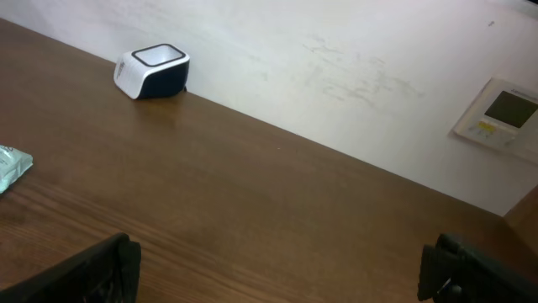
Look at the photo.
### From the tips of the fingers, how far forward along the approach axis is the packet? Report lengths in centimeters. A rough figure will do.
17 centimetres from the fingertips.

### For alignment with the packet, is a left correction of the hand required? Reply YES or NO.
YES

